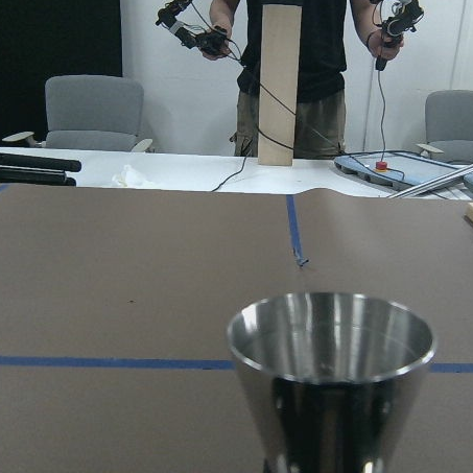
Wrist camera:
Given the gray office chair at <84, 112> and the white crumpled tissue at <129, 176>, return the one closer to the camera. white crumpled tissue
